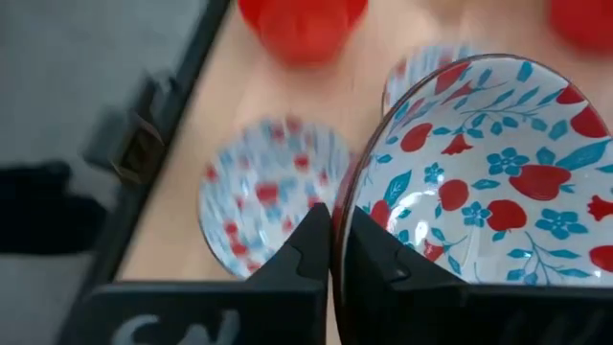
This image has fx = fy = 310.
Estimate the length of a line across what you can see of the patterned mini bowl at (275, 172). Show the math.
Real size ≈ 11.8 cm
Opposite edges: (206, 239), (331, 130)
Apparent size = √((331 - 206)² + (239 - 130)²) = 166 px
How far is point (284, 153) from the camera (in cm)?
25.6
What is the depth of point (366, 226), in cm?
8.6
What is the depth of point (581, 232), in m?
0.142
